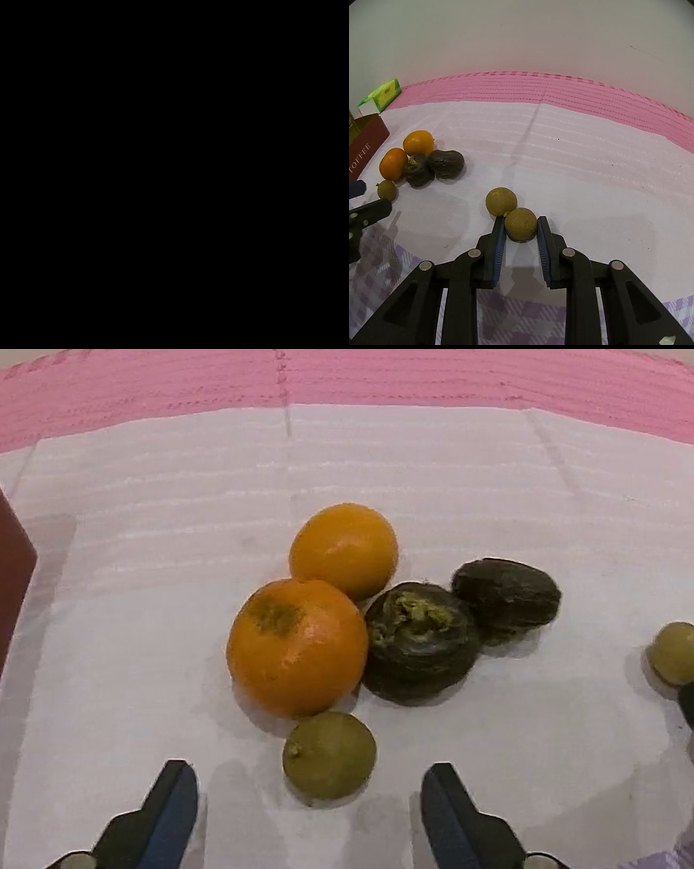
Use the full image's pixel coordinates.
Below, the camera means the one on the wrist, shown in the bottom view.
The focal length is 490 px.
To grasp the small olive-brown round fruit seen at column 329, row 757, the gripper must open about 0.03m.
